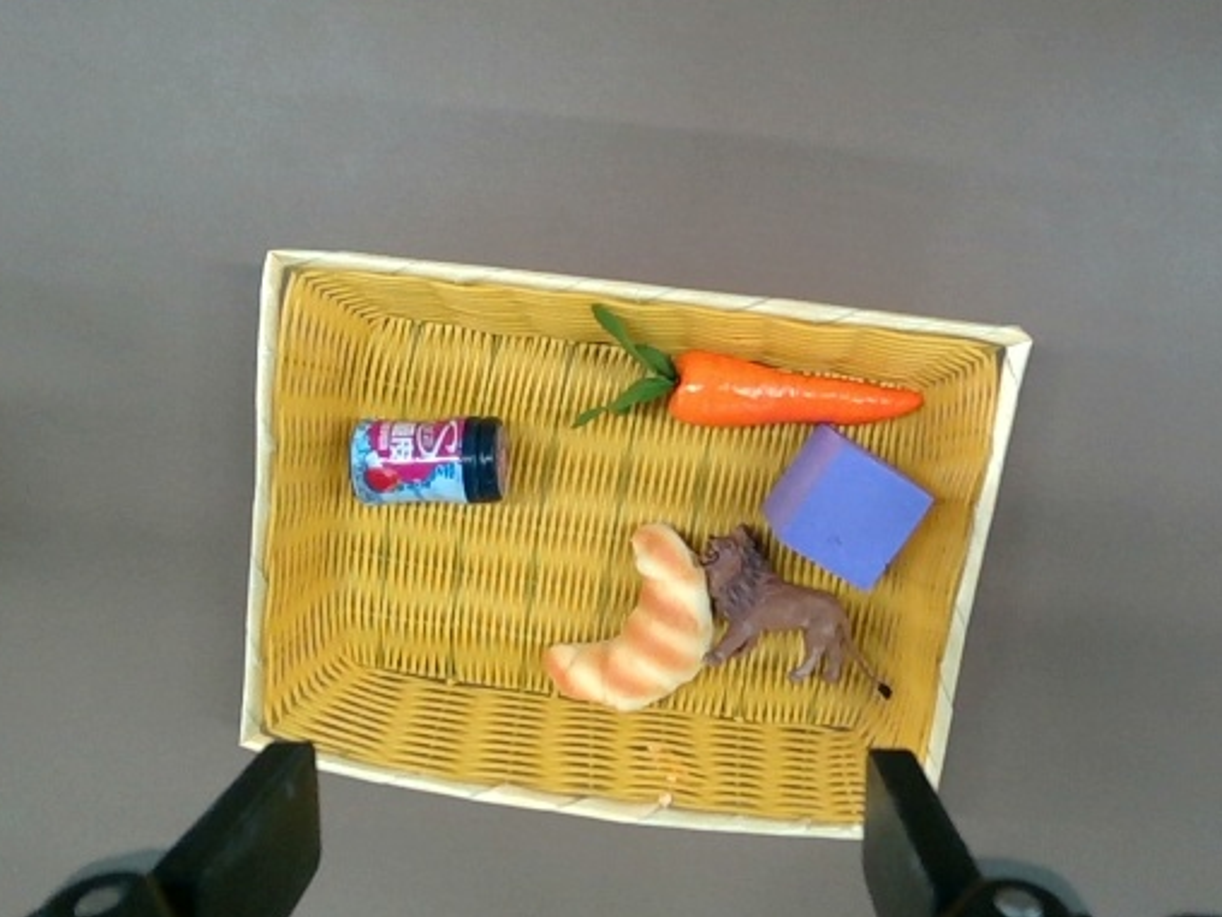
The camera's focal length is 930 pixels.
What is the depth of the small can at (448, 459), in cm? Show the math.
Real span ≈ 8.2 cm
Edge pixels: (351, 462), (505, 458)
Span in the image = √((505 − 351)² + (462 − 458)²) = 154 px
Depth = focal length × real span ÷ span in the image = 930 × 8.2 ÷ 154 = 49.5 cm
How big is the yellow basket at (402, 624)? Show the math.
Real span ≈ 37.9 cm
Edge pixels: (255, 512), (972, 590)
Span in the image = √((972 − 255)² + (590 − 512)²) = 721 px
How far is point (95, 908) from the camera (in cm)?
10.2
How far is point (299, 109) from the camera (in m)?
0.514
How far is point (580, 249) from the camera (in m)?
0.525
